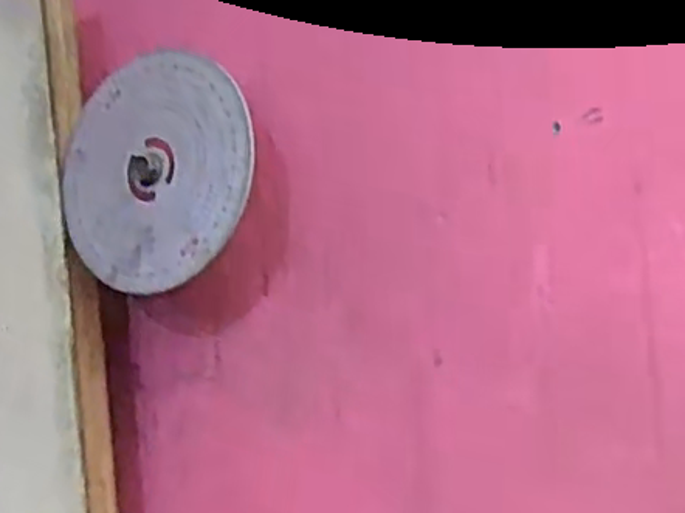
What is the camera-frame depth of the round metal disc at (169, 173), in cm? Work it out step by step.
Opposite edges: (158, 50), (158, 294)
Real size across the view ~ 16.5 cm
Size in pixels = 294 - 50 = 244 px
Focal length ~ 940 px
Distance = focal length * real size / size in pixels = 940 * 16.5 / 244 = 63.6 cm
